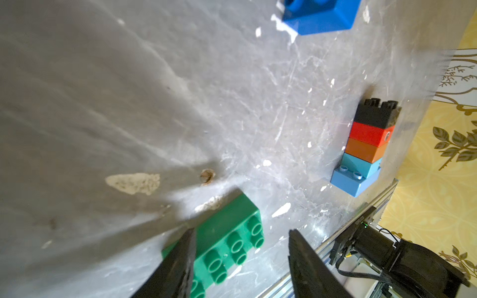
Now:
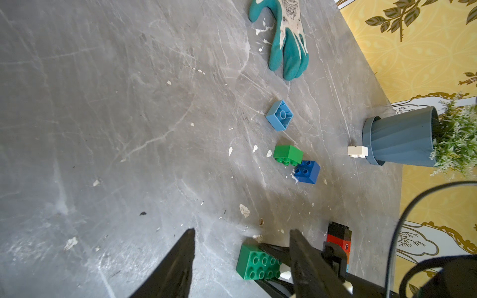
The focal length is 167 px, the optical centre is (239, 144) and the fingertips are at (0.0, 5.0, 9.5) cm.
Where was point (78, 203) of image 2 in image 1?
out of view
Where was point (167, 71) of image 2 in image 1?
out of view
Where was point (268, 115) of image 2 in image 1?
out of view
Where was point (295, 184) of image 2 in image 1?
[290, 46]
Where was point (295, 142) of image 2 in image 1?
out of view
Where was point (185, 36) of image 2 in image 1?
out of view
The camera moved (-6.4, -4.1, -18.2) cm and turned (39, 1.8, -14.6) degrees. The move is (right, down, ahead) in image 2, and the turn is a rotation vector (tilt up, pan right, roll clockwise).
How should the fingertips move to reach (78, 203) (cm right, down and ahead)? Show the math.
Match in image 1: out of view, so can't triangulate
Estimated depth: about 14.2 cm
Right of the camera: about -13.8 cm
Down from the camera: about 4.7 cm
From the fingertips = (right, down, depth) - fingertips = (-13.8, 4.7, 14.2) - (0.0, 5.0, 9.5) = (-13.8, -0.3, 4.7) cm
Between the fingers? no
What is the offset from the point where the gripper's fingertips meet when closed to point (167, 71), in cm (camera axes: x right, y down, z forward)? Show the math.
Match in image 1: out of view, so can't triangulate
Estimated depth: about 18.7 cm
Right of the camera: about -8.1 cm
Down from the camera: about -7.7 cm
From the fingertips = (right, down, depth) - fingertips = (-8.1, -7.7, 18.7) - (0.0, 5.0, 9.5) = (-8.1, -12.7, 9.2) cm
Between the fingers? no
